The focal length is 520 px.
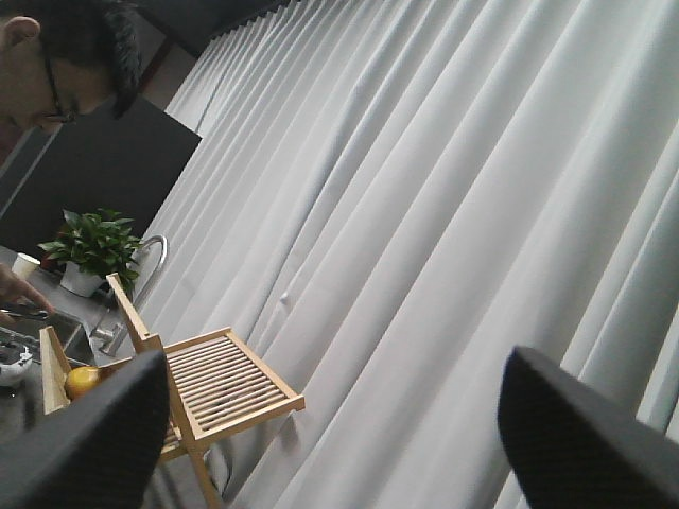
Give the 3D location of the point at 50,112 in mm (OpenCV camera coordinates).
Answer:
(-410, -182, 733)

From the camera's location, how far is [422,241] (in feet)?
3.23

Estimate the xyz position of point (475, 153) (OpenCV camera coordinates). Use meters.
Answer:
(0.255, -0.173, 1.003)

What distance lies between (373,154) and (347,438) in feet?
2.34

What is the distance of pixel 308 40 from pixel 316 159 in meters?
1.00

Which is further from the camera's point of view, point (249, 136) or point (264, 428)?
point (249, 136)

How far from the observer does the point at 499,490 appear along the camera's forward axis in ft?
2.30

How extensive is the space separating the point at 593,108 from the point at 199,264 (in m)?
1.43

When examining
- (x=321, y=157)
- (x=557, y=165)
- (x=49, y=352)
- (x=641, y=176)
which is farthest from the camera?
(x=321, y=157)

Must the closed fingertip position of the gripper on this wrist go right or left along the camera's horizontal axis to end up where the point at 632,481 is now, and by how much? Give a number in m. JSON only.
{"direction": "right", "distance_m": 0.038}

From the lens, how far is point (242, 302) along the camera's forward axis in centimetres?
146.0

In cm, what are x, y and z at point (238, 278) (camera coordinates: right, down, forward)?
(-31.0, 10.4, 152.8)

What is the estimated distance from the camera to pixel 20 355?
1.05 m

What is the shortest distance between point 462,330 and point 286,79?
174.5 centimetres

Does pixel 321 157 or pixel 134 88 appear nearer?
pixel 134 88

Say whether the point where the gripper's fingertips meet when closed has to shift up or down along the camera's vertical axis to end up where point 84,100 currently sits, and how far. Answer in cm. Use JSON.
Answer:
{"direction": "up", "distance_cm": 23.6}

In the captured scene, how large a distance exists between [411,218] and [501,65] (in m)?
0.34

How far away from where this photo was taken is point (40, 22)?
68.5 cm

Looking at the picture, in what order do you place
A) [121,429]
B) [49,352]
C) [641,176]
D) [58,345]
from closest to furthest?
[121,429], [641,176], [49,352], [58,345]

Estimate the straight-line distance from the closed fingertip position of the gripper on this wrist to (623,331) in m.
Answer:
0.63

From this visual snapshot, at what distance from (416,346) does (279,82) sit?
1773 mm

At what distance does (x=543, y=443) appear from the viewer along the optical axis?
0.319ft

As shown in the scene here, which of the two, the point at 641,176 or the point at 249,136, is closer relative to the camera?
the point at 641,176

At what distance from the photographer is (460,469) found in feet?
2.35

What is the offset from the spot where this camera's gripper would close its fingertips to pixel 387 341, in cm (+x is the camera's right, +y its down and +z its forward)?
(7.7, 14.3, 79.8)

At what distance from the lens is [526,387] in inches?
4.08

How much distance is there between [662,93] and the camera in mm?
784
